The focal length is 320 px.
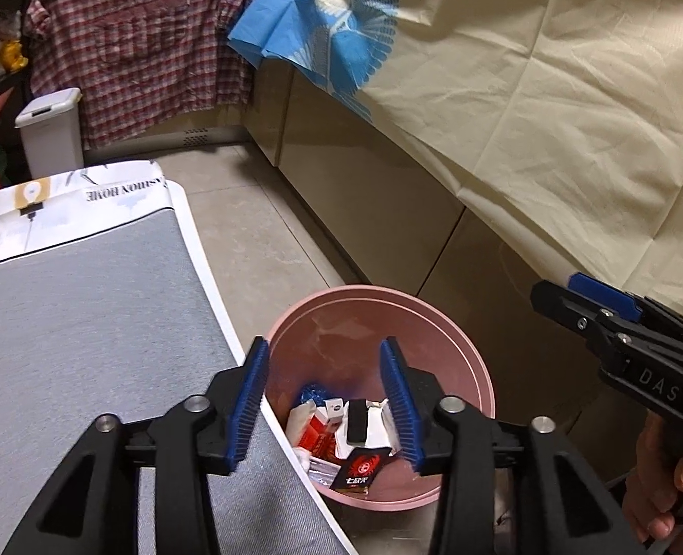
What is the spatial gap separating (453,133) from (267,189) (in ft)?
2.540

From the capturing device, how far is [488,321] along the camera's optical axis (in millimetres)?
415

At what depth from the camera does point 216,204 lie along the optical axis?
0.877 meters

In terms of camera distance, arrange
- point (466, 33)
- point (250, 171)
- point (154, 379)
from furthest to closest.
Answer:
point (250, 171) → point (466, 33) → point (154, 379)

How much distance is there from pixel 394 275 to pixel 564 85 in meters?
0.430

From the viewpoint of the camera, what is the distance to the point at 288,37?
0.559 metres

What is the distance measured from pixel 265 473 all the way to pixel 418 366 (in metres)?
0.280

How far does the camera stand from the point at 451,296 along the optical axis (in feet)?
1.539

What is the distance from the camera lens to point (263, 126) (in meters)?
0.922

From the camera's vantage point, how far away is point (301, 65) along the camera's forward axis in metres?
0.550

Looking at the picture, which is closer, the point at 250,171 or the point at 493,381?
the point at 493,381

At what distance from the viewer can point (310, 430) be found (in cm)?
41.1

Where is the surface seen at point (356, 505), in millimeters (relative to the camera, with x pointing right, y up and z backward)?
(14, -179, -201)

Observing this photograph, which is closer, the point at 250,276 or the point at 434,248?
the point at 434,248

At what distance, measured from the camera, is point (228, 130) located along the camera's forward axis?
111.5cm

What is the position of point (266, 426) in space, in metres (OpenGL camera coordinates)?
(-0.050, -0.103, -0.196)

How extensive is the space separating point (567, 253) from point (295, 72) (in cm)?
75.3
